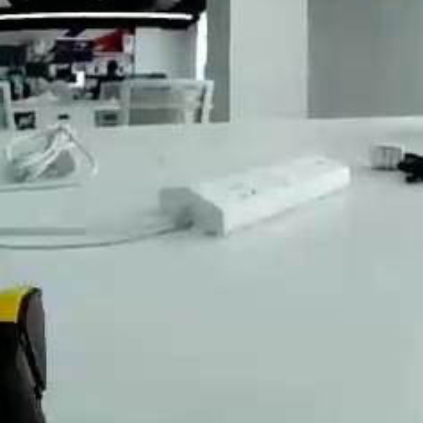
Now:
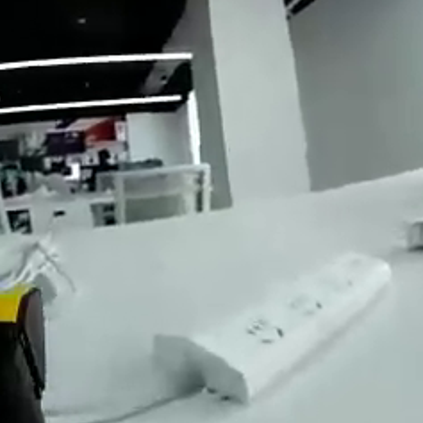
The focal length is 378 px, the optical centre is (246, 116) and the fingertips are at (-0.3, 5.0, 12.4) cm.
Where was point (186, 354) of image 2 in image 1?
[184, 201]
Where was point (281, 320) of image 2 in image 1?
[255, 185]
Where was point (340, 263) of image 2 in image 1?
[309, 161]
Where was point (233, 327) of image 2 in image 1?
[219, 183]
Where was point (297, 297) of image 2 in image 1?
[270, 174]
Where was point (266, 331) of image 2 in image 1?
[243, 189]
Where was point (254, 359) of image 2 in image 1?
[232, 206]
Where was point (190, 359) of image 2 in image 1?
[185, 205]
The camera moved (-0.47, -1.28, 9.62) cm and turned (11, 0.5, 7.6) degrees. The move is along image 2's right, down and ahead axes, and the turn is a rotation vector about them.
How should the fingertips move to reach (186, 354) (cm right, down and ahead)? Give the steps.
Match in image 1: (184, 201)
Lens distortion: too large to triangulate
Depth by eye ≈ 20.6 cm
Right of the camera ≈ -3.8 cm
Down from the camera ≈ 15.3 cm
Offset = (right, down, depth) − fingertips = (-3.8, 15.3, 20.6) − (-0.3, 5.0, 12.4) = (-3.5, 10.3, 8.2) cm
Between the fingers? no
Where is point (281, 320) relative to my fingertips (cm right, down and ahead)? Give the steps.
Match in image 1: (255, 185)
Lens distortion: too large to triangulate
Depth by eye ≈ 23.4 cm
Right of the camera ≈ 2.4 cm
Down from the camera ≈ 14.1 cm
Offset = (right, down, depth) − fingertips = (2.4, 14.1, 23.4) − (-0.3, 5.0, 12.4) = (2.7, 9.1, 11.0) cm
Between the fingers? no
